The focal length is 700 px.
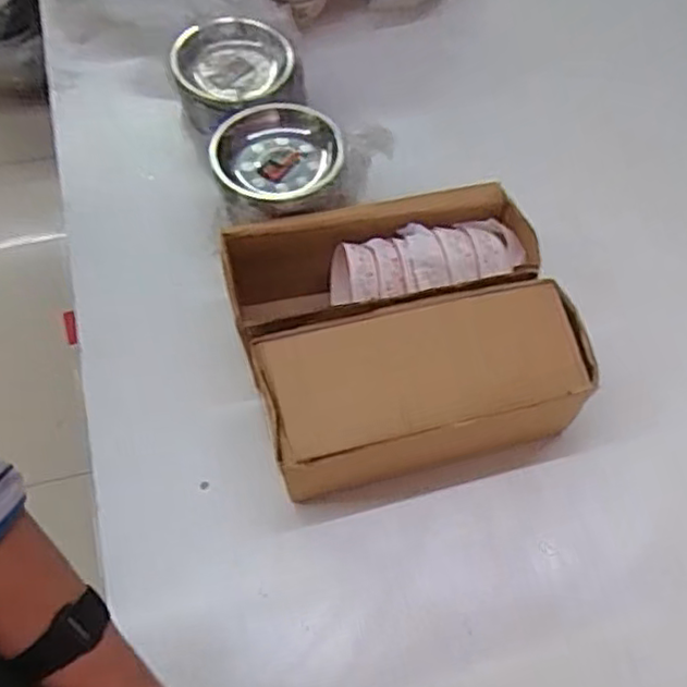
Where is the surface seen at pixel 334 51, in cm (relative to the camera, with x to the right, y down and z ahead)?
(-0.7, -45.9, 119.2)

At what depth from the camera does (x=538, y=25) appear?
46.87 inches

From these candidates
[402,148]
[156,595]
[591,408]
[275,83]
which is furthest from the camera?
[402,148]

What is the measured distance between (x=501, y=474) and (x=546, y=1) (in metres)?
0.82

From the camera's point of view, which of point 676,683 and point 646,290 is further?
point 646,290

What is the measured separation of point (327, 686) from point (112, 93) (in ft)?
3.21

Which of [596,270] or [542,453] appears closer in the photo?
[542,453]

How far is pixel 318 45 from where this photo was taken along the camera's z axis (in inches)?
47.44

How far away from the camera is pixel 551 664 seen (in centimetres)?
67.9

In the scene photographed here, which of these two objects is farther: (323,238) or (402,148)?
(402,148)

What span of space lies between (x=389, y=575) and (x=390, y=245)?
370 mm

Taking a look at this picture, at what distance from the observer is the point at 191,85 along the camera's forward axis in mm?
988

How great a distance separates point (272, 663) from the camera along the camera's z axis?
711 millimetres

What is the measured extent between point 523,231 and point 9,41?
1403 millimetres

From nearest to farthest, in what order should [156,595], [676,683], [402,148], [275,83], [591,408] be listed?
1. [676,683]
2. [156,595]
3. [591,408]
4. [275,83]
5. [402,148]

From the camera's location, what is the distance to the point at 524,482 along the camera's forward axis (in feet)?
2.58

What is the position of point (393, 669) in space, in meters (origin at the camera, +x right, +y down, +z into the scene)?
(0.053, 0.340, 0.697)

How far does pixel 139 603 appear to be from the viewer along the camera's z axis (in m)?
0.74

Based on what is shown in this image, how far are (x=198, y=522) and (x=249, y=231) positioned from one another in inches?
13.37

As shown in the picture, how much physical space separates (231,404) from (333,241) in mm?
233

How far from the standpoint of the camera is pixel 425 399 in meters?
0.70

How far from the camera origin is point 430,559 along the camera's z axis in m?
0.75

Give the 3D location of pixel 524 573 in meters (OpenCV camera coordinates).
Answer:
(0.200, 0.254, 0.735)
